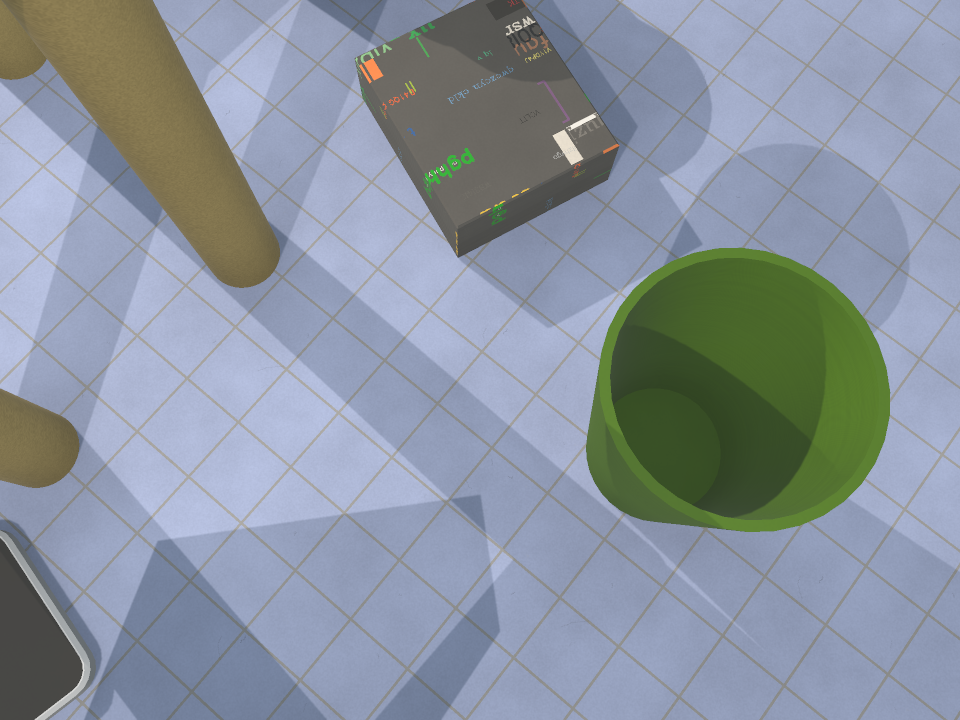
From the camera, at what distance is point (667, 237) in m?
0.368

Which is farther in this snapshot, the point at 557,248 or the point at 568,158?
the point at 557,248

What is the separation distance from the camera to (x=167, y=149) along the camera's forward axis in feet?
0.823

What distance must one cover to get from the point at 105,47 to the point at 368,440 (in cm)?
17.8

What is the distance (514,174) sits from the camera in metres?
0.340

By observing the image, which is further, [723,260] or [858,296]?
[858,296]

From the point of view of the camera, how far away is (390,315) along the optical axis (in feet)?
1.172

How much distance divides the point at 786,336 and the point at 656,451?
8.6 cm

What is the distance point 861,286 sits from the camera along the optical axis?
0.364 metres

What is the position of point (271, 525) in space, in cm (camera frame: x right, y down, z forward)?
(-7.9, 6.2, 33.5)

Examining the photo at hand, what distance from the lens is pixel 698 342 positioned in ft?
0.989

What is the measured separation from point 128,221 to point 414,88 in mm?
130

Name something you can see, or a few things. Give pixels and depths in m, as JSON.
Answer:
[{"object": "cup", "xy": [736, 395], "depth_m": 0.317}]

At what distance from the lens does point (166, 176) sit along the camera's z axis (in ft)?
0.867

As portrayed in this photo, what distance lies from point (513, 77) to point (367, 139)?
6.9 centimetres

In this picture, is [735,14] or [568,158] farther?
[735,14]

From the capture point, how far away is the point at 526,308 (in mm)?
359

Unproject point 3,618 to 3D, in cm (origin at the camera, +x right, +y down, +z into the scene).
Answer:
(-17.0, 9.2, 31.7)
